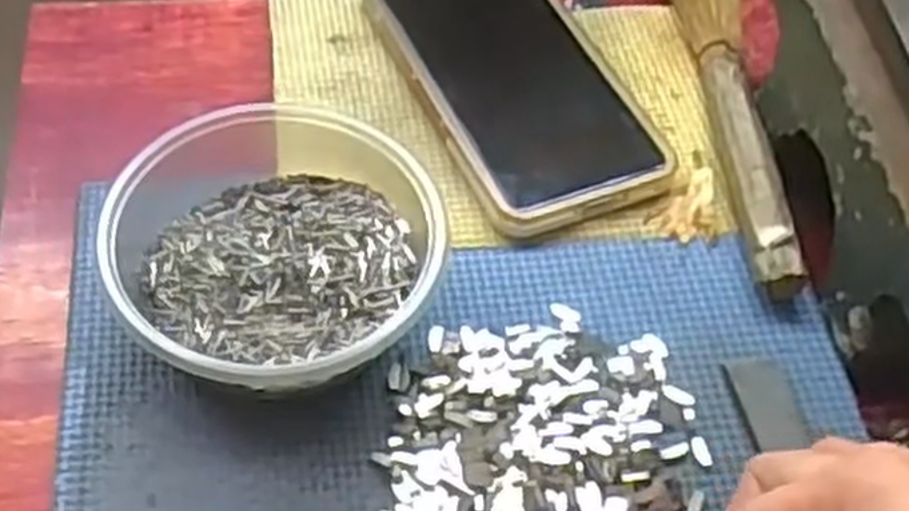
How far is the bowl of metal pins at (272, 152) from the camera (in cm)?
36.3
